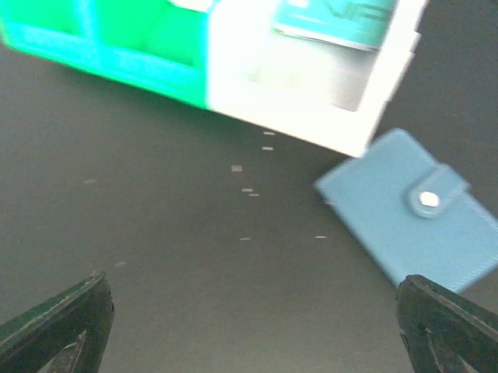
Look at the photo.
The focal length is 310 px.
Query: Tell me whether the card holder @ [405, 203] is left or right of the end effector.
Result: Right
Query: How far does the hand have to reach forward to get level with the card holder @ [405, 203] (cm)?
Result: Approx. 11.1 cm
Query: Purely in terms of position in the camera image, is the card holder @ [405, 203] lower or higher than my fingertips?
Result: Higher
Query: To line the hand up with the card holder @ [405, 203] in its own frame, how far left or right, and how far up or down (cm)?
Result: Right: 10.4 cm, down: 2.8 cm
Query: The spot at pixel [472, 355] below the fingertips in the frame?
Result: Yes
